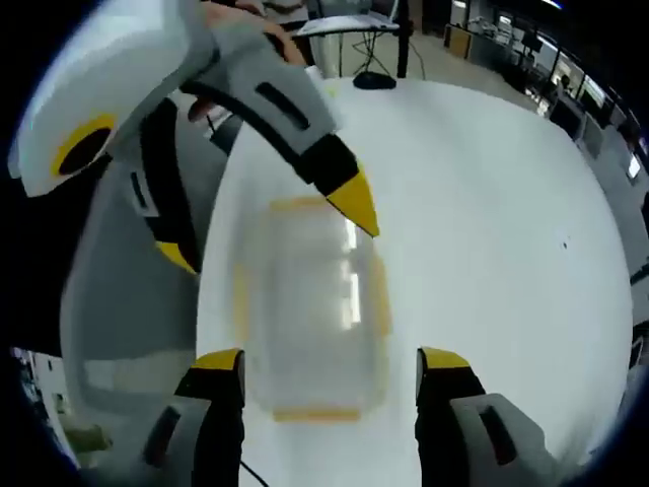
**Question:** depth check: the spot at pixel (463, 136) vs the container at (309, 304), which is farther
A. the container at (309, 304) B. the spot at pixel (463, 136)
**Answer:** B.

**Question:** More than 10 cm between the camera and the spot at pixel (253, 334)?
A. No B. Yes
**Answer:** B.

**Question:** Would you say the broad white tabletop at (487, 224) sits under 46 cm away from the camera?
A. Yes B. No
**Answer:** A.

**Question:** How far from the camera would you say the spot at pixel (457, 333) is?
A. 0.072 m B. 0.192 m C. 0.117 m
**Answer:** B.

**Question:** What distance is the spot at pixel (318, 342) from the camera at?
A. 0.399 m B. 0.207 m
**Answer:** B.

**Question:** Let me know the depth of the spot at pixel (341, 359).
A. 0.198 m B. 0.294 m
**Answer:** A.

